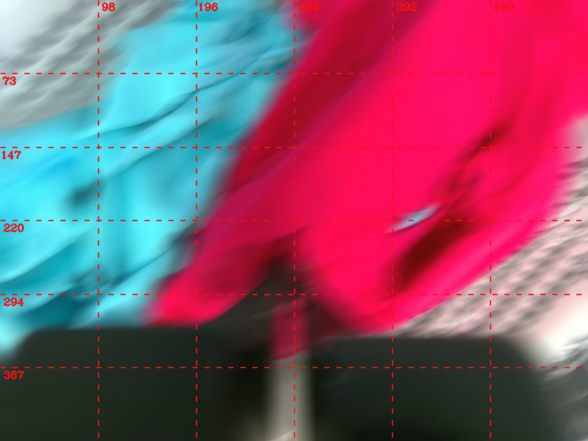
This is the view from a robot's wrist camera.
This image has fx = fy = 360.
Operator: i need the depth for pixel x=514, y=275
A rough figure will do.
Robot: around 0.21 meters
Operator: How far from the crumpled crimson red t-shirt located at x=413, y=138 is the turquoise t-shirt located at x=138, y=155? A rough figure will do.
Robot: around 0.11 meters
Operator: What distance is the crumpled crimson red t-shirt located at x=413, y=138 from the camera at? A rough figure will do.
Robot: around 0.14 meters
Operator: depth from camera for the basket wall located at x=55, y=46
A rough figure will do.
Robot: around 0.12 meters
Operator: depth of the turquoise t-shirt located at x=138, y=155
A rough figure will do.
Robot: around 0.14 meters
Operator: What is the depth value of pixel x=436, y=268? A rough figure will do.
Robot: around 0.20 meters
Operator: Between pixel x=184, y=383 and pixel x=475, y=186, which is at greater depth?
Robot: pixel x=475, y=186
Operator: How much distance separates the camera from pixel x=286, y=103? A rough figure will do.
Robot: around 0.15 meters
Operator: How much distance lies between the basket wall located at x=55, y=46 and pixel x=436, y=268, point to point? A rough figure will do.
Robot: around 0.20 meters
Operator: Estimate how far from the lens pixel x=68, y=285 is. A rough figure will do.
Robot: around 0.14 meters
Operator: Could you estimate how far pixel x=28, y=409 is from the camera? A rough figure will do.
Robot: around 0.03 meters
